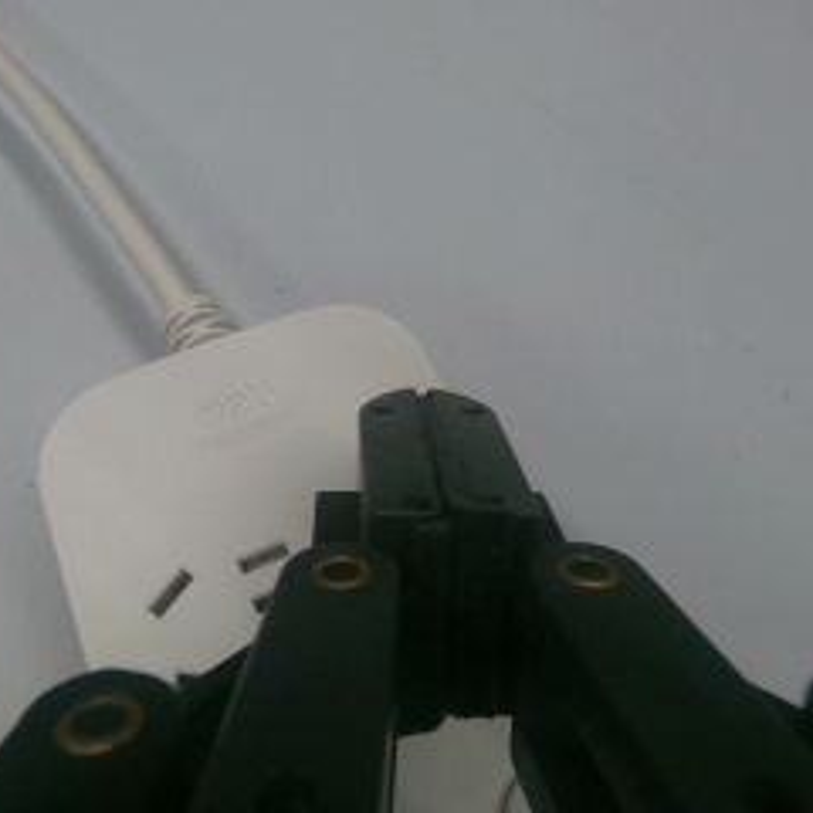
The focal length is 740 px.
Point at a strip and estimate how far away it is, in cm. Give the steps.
Pixel: (218, 459)
Opposite edges: (78, 632), (315, 310)
Size in pixels = sqrt((315 - 78)^2 + (632 - 310)^2) = 400 px
Actual size ≈ 6.3 cm
Distance = focal length * actual size / size in pixels = 740 * 6.3 / 400 = 11.7 cm
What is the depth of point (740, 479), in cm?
15.0
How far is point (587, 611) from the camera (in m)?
0.065
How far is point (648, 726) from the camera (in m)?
0.052
